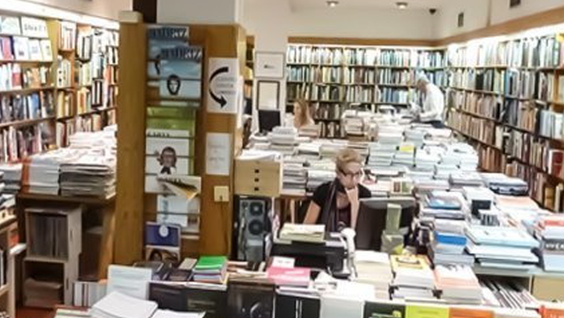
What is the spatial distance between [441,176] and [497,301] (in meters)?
3.30

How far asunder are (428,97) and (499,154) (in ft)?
4.01

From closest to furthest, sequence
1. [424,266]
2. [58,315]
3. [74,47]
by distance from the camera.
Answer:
[58,315], [424,266], [74,47]

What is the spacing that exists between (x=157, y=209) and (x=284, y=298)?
1596mm

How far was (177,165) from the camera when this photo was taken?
14.1ft

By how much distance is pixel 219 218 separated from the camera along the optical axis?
4363 mm

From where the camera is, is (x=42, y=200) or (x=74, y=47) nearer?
(x=42, y=200)

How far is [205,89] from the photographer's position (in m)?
4.26

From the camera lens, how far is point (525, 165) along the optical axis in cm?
919

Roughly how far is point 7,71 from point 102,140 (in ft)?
7.15

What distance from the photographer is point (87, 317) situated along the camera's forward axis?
2.93 meters

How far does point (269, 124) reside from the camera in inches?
391

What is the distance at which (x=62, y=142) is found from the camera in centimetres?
982

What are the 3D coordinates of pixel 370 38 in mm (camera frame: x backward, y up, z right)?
(-14759, 2334, 1698)

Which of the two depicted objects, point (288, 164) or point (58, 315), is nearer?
point (58, 315)

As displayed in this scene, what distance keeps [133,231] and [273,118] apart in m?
5.72

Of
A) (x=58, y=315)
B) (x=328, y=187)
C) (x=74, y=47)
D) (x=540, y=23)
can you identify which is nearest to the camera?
(x=58, y=315)

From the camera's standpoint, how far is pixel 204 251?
4391 millimetres

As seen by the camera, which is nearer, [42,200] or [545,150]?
[42,200]

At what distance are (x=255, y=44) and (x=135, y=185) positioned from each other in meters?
7.24

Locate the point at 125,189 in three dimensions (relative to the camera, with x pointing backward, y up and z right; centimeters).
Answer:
(-433, -18, -91)

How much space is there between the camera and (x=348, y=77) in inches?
571

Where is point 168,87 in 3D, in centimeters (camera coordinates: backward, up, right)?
(-422, 40, -64)
